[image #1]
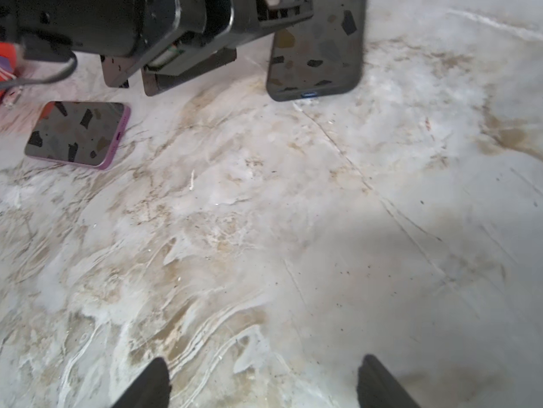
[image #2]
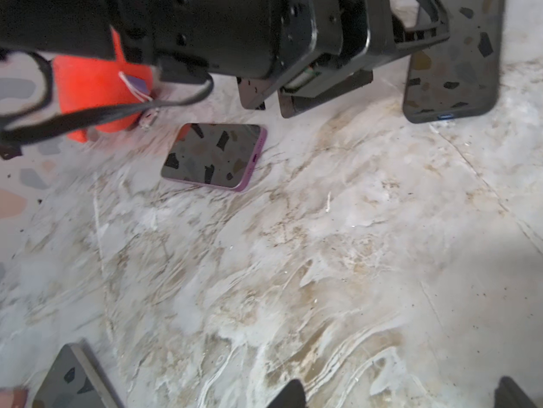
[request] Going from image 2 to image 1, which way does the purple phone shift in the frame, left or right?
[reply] left
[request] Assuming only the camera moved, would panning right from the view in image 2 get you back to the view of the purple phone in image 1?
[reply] yes
